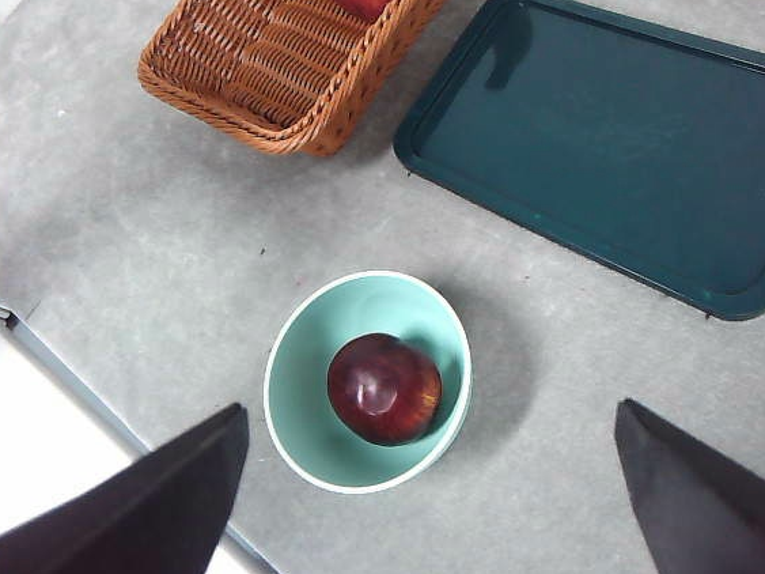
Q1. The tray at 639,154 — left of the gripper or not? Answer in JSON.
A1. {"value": false}

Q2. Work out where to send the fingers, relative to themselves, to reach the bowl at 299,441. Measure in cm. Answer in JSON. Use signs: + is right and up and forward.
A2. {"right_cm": -7.6, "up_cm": -14.4, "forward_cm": 18.9}

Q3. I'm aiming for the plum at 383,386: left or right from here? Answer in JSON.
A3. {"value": "left"}

